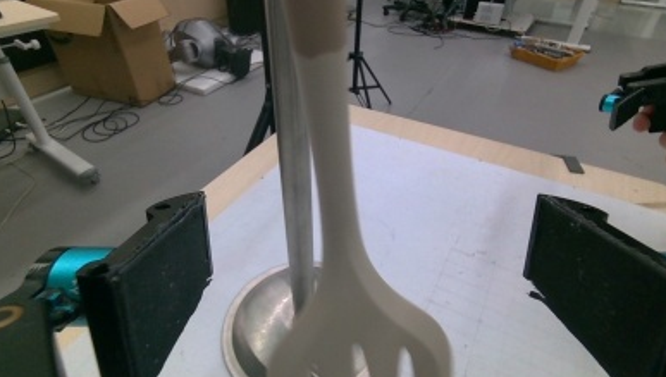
Prompt: Going by depth from the camera, is the spot at pixel column 248, row 4 the nearer one relative to the spot at pixel column 658, row 157? (yes/no)
Response: no

Prompt: So how far away from us is the spot at pixel column 61, row 76 in this picture, in cm? Reply in plain English.
Response: 214 cm from the camera.

Prompt: How long would a straight line from the spot at pixel column 128, row 229 to the spot at pixel column 658, row 157 be, in cm? Reply in plain English.
Response: I get 230 cm.

Prompt: Depth to the spot at pixel column 157, row 260, please. Give it in cm. Reply in plain English.
Response: It's 7 cm away.

Prompt: I'd like the distance from the camera to the spot at pixel column 64, row 150. Give it in cm. Reply in plain English.
Response: It's roughly 155 cm from the lens.

Prompt: From this vantage point, how far off is the spot at pixel column 128, row 229, in cm? Reply in plain English.
Response: Close to 129 cm.

Prompt: Need depth of the spot at pixel column 431, row 234 from the camera. Give it in cm. Reply in plain English.
Response: Estimated at 44 cm.

Prompt: Measure the spot at pixel column 157, row 260 to the spot at pixel column 61, row 76, straight line. Give it in cm. Reply in plain English.
Response: Looks like 266 cm.

